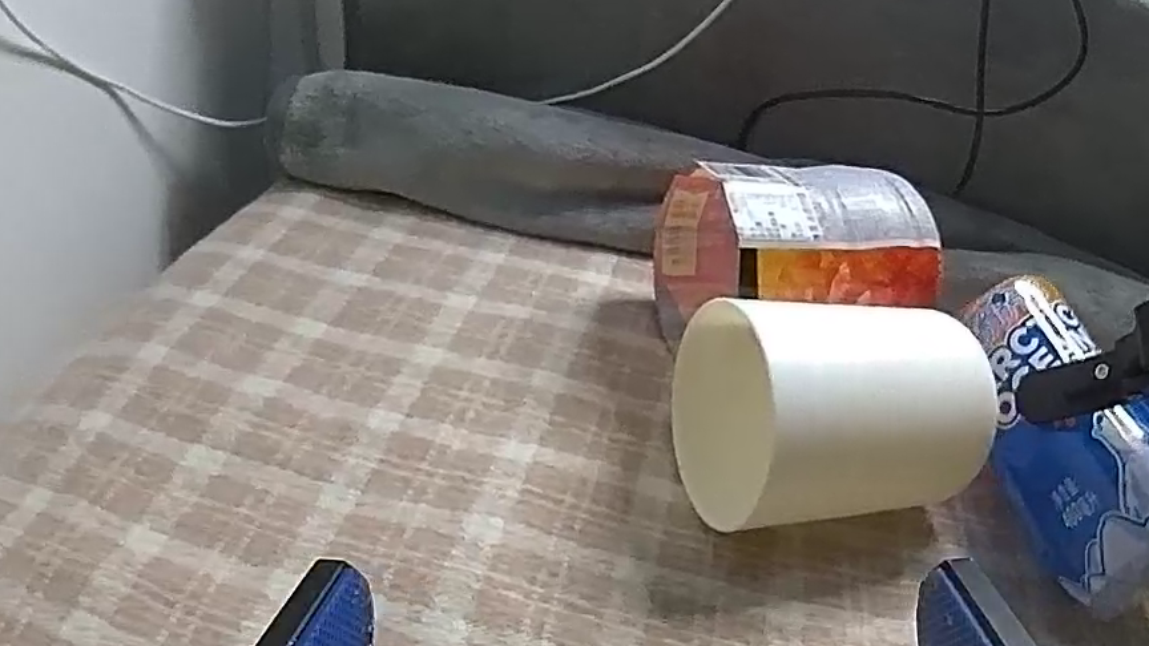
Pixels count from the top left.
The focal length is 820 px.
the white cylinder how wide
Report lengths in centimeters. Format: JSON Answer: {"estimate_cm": 6.7}
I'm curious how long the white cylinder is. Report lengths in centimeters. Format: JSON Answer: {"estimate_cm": 11.1}
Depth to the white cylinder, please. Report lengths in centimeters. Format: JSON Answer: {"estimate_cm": 22.7}
